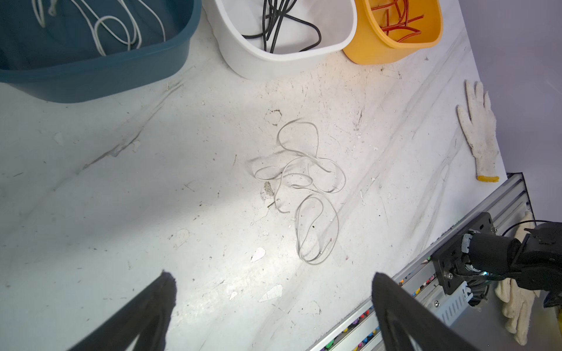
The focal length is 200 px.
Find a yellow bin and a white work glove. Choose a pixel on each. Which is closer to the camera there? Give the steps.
Yellow bin: pixel (373, 48), depth ≈ 26.5 cm
White work glove: pixel (479, 125), depth ≈ 43.4 cm
Comparison: 26.5 < 43.4
Closer to the camera: yellow bin
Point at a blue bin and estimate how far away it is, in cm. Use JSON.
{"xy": [57, 71], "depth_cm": 12.1}
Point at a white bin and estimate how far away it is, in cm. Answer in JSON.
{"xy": [246, 62], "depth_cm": 19.6}
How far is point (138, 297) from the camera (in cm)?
7.6
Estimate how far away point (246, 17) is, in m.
0.242
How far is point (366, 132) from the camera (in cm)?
30.7
